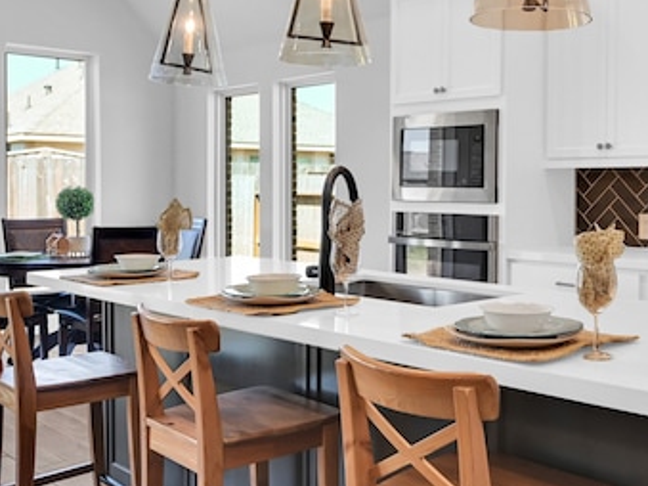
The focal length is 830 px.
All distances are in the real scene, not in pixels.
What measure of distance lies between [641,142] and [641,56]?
415 mm

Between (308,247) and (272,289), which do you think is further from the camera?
(308,247)

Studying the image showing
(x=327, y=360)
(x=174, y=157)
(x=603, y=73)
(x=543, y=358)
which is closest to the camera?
(x=543, y=358)

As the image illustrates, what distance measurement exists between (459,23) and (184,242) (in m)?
2.70

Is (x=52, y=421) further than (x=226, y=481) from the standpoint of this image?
Yes

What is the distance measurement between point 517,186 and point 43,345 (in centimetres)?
300

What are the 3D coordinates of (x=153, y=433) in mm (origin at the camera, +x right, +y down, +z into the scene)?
(-428, 484, 2217)

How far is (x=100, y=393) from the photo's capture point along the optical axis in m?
2.72

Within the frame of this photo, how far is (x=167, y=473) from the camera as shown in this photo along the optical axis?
312cm

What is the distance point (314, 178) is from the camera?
6502 mm

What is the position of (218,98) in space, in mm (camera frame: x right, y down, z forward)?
(-899, -1255, 7302)

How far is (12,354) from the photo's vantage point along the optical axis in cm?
258

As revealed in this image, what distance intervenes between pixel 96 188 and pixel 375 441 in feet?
18.3

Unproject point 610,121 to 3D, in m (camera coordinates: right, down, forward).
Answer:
(1.42, -0.60, 3.96)

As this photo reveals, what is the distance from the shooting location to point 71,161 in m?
7.28

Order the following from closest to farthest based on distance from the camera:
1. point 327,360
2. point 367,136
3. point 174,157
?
point 327,360
point 367,136
point 174,157

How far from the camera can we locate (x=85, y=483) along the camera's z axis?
3.67 meters

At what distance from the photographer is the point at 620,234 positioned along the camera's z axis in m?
1.54

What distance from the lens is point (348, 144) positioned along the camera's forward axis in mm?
5875

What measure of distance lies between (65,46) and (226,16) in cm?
140

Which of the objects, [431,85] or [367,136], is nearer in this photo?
[431,85]

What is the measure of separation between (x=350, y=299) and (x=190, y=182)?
5.38 meters

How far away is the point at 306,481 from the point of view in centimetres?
249
